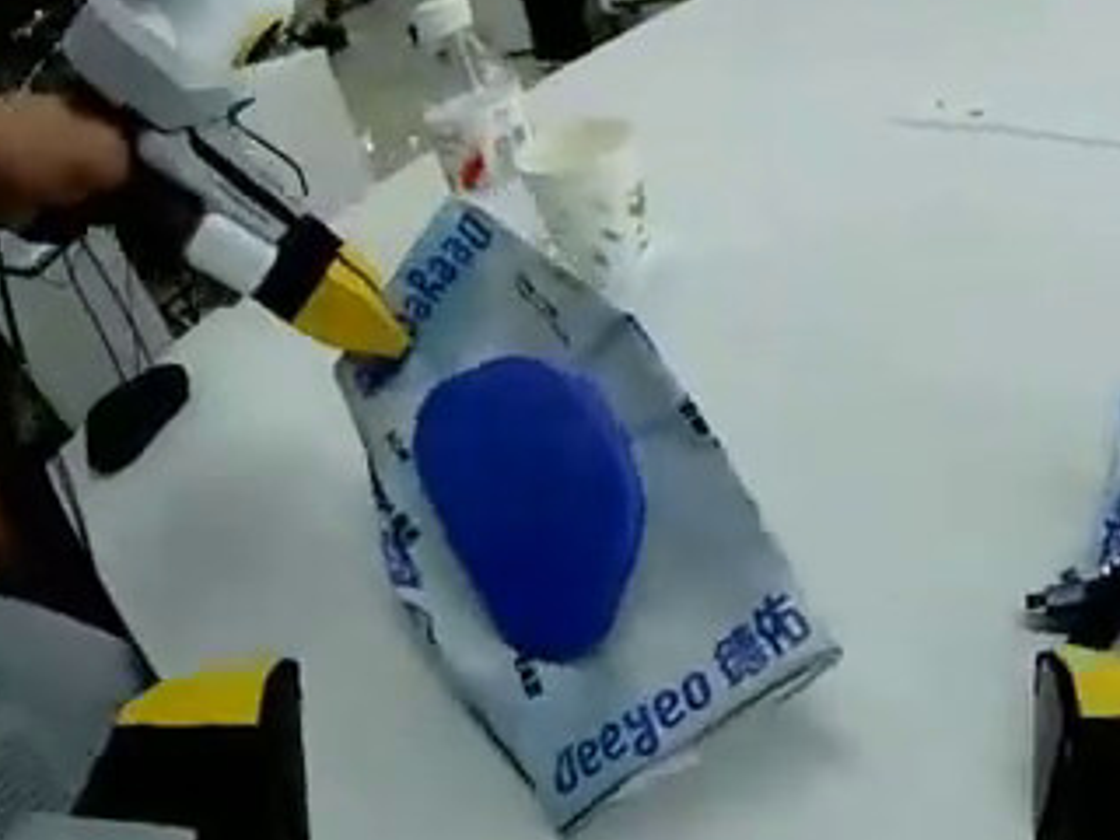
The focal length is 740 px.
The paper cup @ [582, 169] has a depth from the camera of 38.0 cm.
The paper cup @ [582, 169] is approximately 5.6 cm in width.
